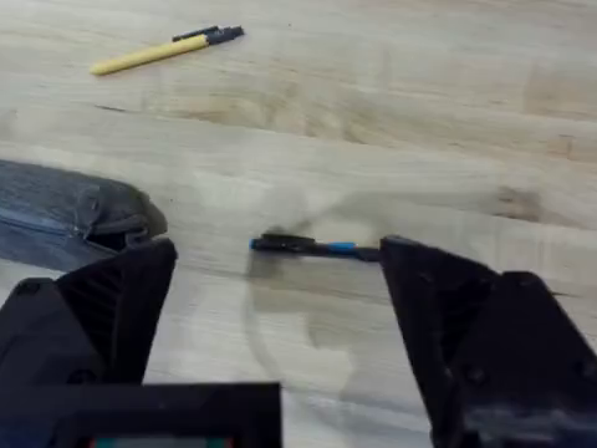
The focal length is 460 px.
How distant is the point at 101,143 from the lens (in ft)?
1.34

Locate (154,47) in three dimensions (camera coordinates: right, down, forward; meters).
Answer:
(-0.129, -0.159, 0.401)

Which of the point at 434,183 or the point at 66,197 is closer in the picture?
the point at 66,197

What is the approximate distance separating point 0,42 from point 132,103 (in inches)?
5.71

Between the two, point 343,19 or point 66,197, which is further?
point 343,19

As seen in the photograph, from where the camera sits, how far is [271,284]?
1.319 ft

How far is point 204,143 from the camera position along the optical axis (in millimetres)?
406

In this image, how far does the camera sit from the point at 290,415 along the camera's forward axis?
1.311 ft

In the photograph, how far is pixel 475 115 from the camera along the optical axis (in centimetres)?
39.7

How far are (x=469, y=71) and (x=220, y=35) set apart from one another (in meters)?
0.22

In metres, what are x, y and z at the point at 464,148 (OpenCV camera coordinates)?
(0.142, -0.065, 0.397)

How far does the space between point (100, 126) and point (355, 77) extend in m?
0.24

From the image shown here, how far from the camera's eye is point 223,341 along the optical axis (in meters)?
0.40

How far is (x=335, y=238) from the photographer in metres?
0.40

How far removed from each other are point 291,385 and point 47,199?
0.25m

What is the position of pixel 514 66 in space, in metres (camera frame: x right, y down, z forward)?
(0.184, -0.135, 0.397)

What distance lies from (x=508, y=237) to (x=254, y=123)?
0.24 m

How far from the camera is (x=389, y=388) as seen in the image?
396 millimetres

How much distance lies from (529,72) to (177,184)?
0.32 meters

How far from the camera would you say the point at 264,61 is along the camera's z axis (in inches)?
15.93

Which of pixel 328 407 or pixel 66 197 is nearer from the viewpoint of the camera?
pixel 66 197
